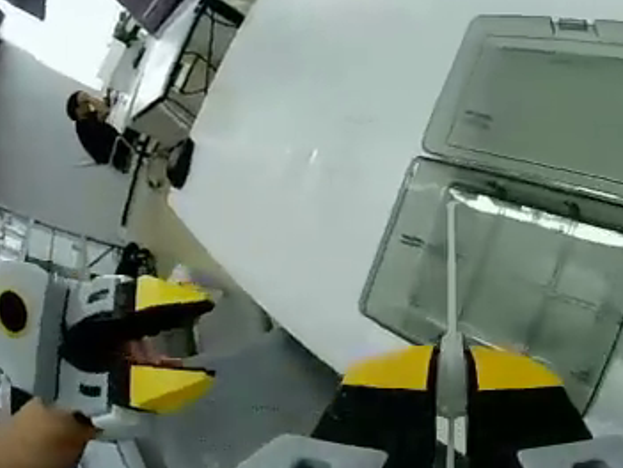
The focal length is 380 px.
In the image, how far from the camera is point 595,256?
17.7cm

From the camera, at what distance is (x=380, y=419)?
0.071m

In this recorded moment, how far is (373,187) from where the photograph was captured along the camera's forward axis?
1.077 ft

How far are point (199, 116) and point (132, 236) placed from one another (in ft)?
11.635

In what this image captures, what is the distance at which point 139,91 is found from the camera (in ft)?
3.029

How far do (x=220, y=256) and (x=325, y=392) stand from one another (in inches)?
10.24

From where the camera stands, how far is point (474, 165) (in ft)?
0.706

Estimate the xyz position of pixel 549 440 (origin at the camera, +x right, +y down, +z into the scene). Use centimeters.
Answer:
(4.2, 4.4, 5.5)

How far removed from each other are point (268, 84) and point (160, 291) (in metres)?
0.432

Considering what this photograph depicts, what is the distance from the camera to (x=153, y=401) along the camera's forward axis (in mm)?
152

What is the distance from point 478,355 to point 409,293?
0.600ft

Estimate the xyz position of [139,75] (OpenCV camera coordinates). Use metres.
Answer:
(-1.146, -0.888, 2.014)

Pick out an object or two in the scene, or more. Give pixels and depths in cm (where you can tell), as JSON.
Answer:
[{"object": "divider", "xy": [449, 282]}, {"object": "fixture", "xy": [512, 270], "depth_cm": 21.9}, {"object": "hinged lid", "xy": [559, 109], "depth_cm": 18.3}]

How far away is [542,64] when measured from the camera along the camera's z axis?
19.5cm

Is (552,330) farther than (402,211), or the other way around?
(402,211)

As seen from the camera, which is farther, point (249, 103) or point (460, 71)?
point (249, 103)

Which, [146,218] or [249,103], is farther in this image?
[146,218]

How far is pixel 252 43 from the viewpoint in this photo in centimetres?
64.0
